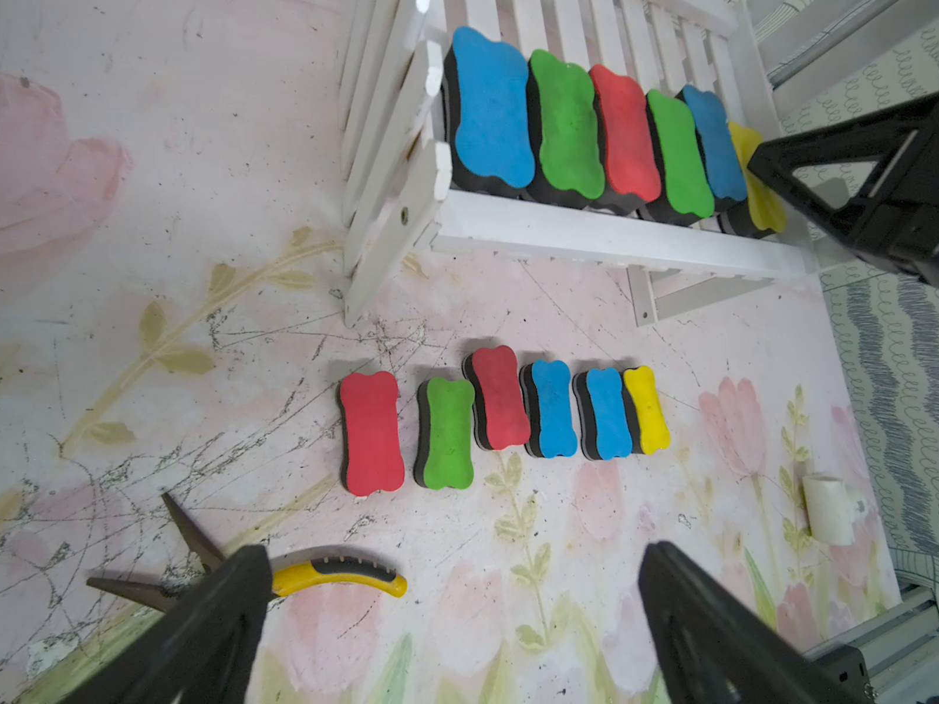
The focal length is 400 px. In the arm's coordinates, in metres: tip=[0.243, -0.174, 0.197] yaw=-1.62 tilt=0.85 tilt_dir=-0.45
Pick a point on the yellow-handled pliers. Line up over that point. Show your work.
Yellow-handled pliers: at (338, 576)
Spot straight below the gripper: (343, 508)
Gap right in the picture ≈ -0.002 m
Gap up in the picture ≈ -0.033 m
Picture right, in the arm's axes = (cos(yaw), sin(yaw)) = (cos(-1.62), sin(-1.62)) = (-0.049, -0.999)
Picture up, in the arm's axes = (-sin(yaw), cos(yaw)) = (0.999, -0.049)
Move = gap right × picture right + gap up × picture up = -0.002 × (-0.049, -0.999) + (-0.033) × (0.999, -0.049) = (-0.033, 0.004) m
New position = tip + move = (0.243, -0.174) + (-0.033, 0.004) = (0.210, -0.170) m
Length of the move = √((-0.033)² + 0.004²) = 0.033 m
Already lined up (within 0.02 m)? 0.033 ≥ 0.02, so no
